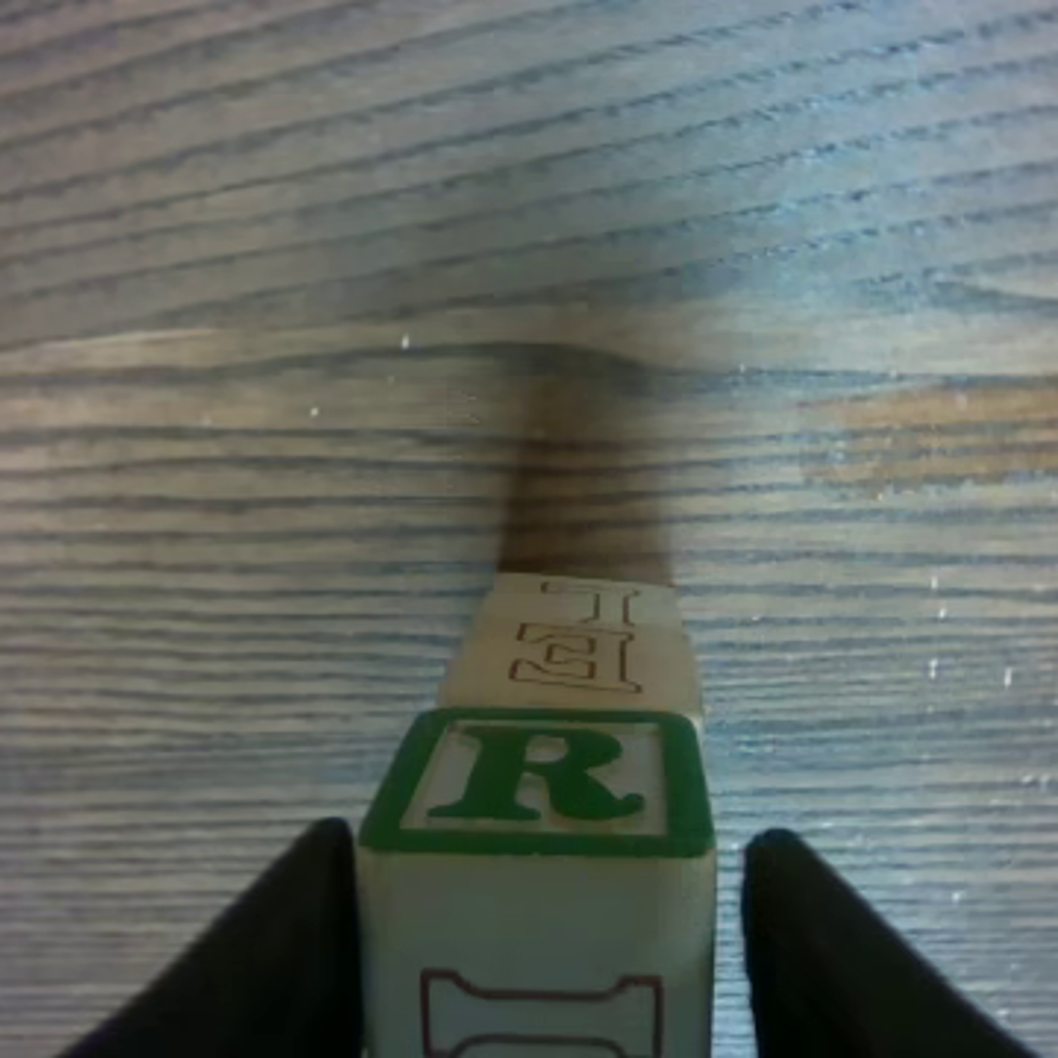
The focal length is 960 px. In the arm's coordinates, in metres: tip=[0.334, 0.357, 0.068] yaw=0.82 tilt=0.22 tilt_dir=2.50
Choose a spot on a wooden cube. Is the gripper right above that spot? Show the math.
Wooden cube: pixel (539, 862)
Going straight down, the gripper lands at: (577, 875)
Gap right in the image ≈ -0.003 m
Gap up in the image ≈ 0.011 m
Image right, in the arm's axes = (cos(yaw), sin(yaw)) = (cos(0.82), sin(0.82)) = (0.682, 0.731)
Image up, in the arm's axes = (-sin(yaw), cos(yaw)) = (-0.731, 0.682)
Move = gap right * image right + gap up * image up = -0.003 * (0.682, 0.731) + 0.011 * (-0.731, 0.682) = (-0.010, 0.005) m
New position = tip + move = (0.334, 0.357) + (-0.010, 0.005) = (0.324, 0.362) m
Distance to move = sqrt((-0.010)^2 + 0.005^2) = 0.011 m
Lined up (within 0.02 m)? 0.011 < 0.02, so yes
